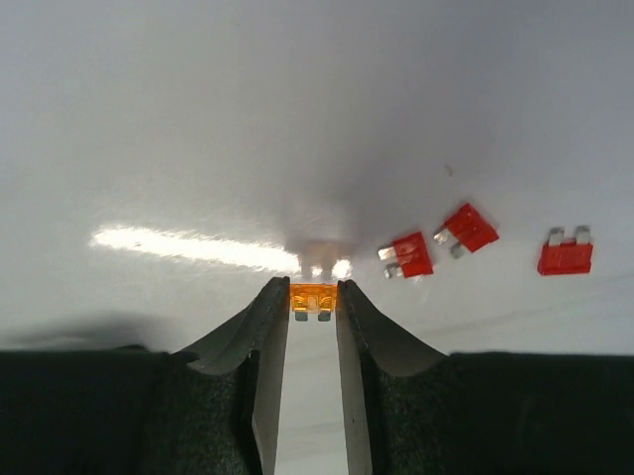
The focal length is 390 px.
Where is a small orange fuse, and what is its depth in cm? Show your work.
Position in the image: (309, 297)
Edge pixels: (313, 284), (313, 313)
Size in pixels = 313 − 284 = 29 px
Actual size ≈ 1.1 cm
Distance from the camera = focal length × actual size ÷ size in pixels = 390 × 1.1 ÷ 29 = 14.8 cm
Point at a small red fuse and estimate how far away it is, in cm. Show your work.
Position in the image: (565, 256)
Edge pixels: (542, 252), (593, 250)
Size in pixels = √((593 − 542)² + (252 − 250)²) = 51 px
Actual size ≈ 1.9 cm
Distance from the camera = focal length × actual size ÷ size in pixels = 390 × 1.9 ÷ 51 = 14.5 cm
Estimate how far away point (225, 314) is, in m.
0.180
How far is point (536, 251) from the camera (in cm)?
15.6
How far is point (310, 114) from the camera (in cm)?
13.3
